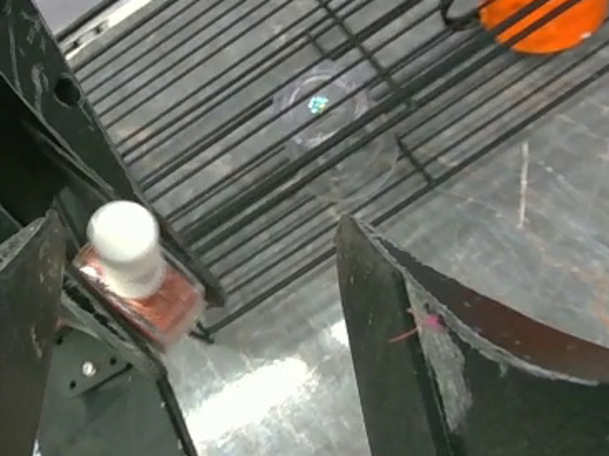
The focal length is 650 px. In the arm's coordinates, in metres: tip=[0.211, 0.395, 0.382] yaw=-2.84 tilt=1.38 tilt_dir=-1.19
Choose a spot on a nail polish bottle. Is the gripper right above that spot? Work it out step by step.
Nail polish bottle: pixel (121, 257)
Where the gripper would land: (389, 409)
Error right in the picture ≈ -0.022 m
Error up in the picture ≈ -0.001 m
Picture right, in the arm's axes = (cos(yaw), sin(yaw)) = (cos(-2.84), sin(-2.84)) = (-0.955, -0.297)
Picture up, in the arm's axes = (-sin(yaw), cos(yaw)) = (0.297, -0.955)
Move = error right * picture right + error up * picture up = -0.022 * (-0.955, -0.297) + (-0.001) * (0.297, -0.955) = (0.021, 0.007) m
New position = tip + move = (0.211, 0.395) + (0.021, 0.007) = (0.232, 0.402) m
Distance to move = sqrt(0.021^2 + 0.007^2) = 0.022 m
Lined up (within 0.02 m)? 0.022 >= 0.02, so no
